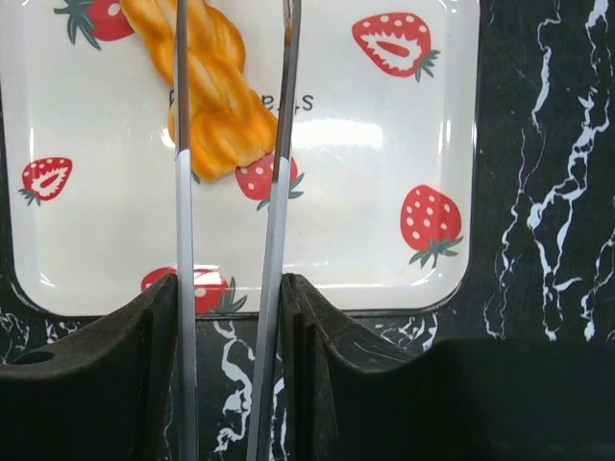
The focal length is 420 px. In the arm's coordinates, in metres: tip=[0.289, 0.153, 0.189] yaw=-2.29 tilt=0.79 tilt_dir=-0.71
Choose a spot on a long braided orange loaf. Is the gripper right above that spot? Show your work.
Long braided orange loaf: at (233, 124)
Where the gripper would land: (239, 236)
Error right in the image ≈ -0.003 m
Error up in the image ≈ 0.080 m
Image right, in the arm's axes = (cos(yaw), sin(yaw)) = (cos(-2.29), sin(-2.29)) = (-0.659, -0.752)
Image up, in the arm's axes = (-sin(yaw), cos(yaw)) = (0.752, -0.659)
Move = error right × image right + error up × image up = -0.003 × (-0.659, -0.752) + 0.080 × (0.752, -0.659) = (0.062, -0.050) m
Target = tip + move = (0.289, 0.153) + (0.062, -0.050) = (0.351, 0.103) m
Length of the move = √(0.062² + (-0.050)²) = 0.080 m
Lined up (within 0.02 m)? 0.080 ≥ 0.02, so no
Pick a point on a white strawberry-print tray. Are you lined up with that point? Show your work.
White strawberry-print tray: at (379, 215)
Where the gripper would land: (239, 236)
Error right in the image ≈ 0.109 m
Error up in the image ≈ 0.015 m
Image right, in the arm's axes = (cos(yaw), sin(yaw)) = (cos(-2.29), sin(-2.29)) = (-0.659, -0.752)
Image up, in the arm's axes = (-sin(yaw), cos(yaw)) = (0.752, -0.659)
Move = error right × image right + error up × image up = 0.109 × (-0.659, -0.752) + 0.015 × (0.752, -0.659) = (-0.061, -0.092) m
Target = tip + move = (0.289, 0.153) + (-0.061, -0.092) = (0.228, 0.061) m
Length of the move = √((-0.061)² + (-0.092)²) = 0.110 m
Lined up (within 0.02 m)? 0.110 ≥ 0.02, so no
